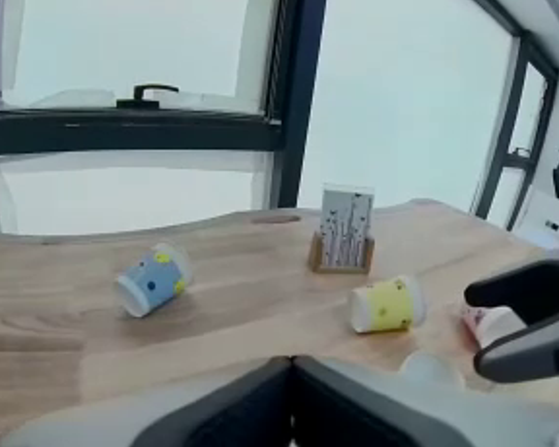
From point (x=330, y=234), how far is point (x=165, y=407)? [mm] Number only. 423
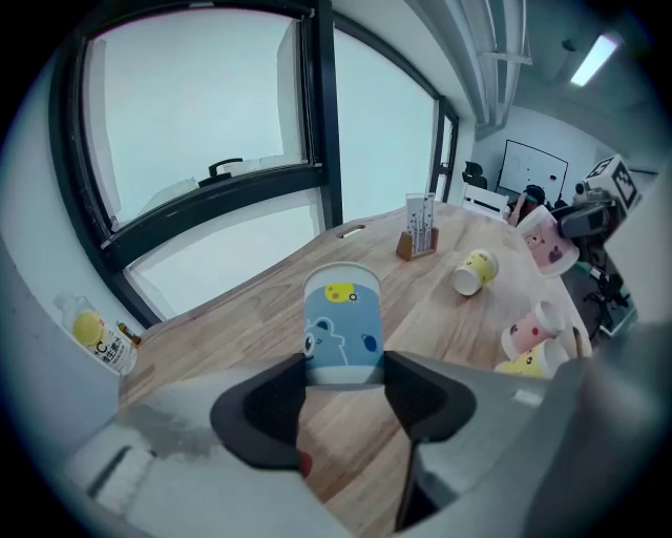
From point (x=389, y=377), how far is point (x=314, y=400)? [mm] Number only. 125
